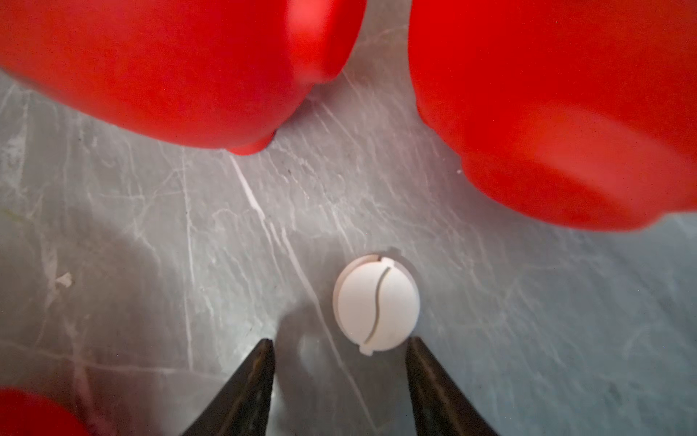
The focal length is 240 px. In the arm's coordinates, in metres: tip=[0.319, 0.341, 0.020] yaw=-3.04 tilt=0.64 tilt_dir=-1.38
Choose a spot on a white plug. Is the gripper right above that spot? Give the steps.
White plug: at (376, 304)
Going straight down, the gripper lands at: (343, 347)
Gap right in the picture ≈ 0.014 m
Gap up in the picture ≈ 0.017 m
Picture right, in the arm's axes = (cos(yaw), sin(yaw)) = (cos(-3.04), sin(-3.04)) = (-0.995, -0.101)
Picture up, in the arm's axes = (-sin(yaw), cos(yaw)) = (0.101, -0.995)
Move = gap right · picture right + gap up · picture up = 0.014 · (-0.995, -0.101) + 0.017 · (0.101, -0.995) = (-0.012, -0.018) m
New position = tip + move = (0.319, 0.341) + (-0.012, -0.018) = (0.307, 0.323) m
Distance to move = √((-0.012)² + (-0.018)²) = 0.022 m
Lined up (within 0.02 m)? 0.022 ≥ 0.02, so no
